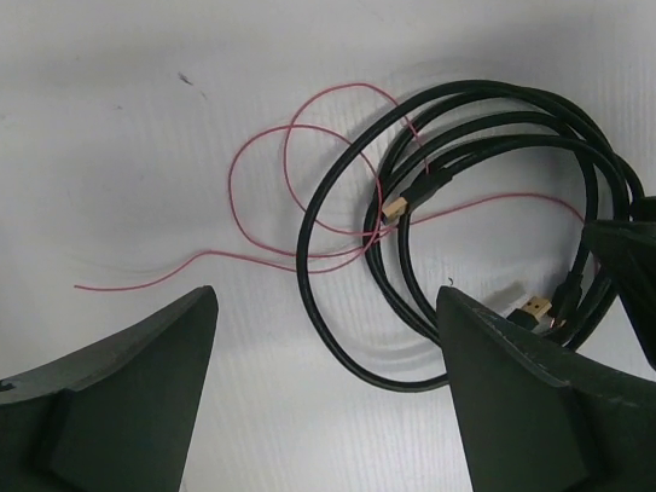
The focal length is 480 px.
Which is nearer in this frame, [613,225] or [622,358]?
[613,225]

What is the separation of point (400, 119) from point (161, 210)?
0.412ft

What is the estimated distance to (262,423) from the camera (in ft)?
0.87

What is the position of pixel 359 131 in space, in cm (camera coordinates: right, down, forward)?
(1.6, -5.7, 23.3)

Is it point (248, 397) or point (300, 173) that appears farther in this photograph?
point (248, 397)

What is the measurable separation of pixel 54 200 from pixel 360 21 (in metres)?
0.17

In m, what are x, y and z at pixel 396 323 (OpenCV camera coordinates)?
(0.038, 0.042, 0.259)

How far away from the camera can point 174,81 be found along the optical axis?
218 millimetres

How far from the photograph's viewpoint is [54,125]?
21.7 cm

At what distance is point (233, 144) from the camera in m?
0.23

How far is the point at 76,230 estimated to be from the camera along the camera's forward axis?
0.23 meters

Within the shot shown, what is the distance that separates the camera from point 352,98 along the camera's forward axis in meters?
0.23

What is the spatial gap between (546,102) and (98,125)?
0.22 m

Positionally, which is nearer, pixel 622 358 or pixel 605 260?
pixel 605 260

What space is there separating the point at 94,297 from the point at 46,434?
19.1 centimetres

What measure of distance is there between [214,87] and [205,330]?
0.13 m

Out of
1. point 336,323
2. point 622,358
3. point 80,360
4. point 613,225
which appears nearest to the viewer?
point 80,360

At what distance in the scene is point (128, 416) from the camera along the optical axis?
0.09 metres

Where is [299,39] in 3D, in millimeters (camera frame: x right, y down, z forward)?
(-14, -97, 220)

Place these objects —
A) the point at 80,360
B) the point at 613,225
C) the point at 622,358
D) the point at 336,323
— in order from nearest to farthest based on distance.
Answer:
the point at 80,360
the point at 613,225
the point at 336,323
the point at 622,358

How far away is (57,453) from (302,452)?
0.23 metres

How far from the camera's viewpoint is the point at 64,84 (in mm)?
214

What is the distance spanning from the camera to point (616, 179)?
242 millimetres
